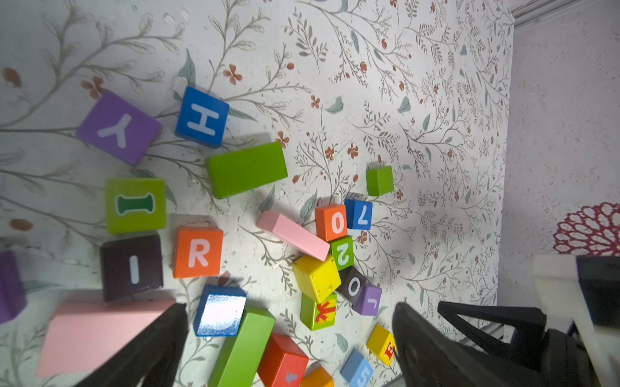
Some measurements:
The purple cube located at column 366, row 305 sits 6.9in from the gripper's fingertips.
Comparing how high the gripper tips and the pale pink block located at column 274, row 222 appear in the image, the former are lower.
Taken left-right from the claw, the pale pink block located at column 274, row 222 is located 0.6in to the left.
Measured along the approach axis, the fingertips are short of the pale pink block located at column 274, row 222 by 2.9in.
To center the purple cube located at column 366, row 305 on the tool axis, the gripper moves 3.1in to the right and 4.9in down.
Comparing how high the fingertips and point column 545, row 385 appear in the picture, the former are higher.
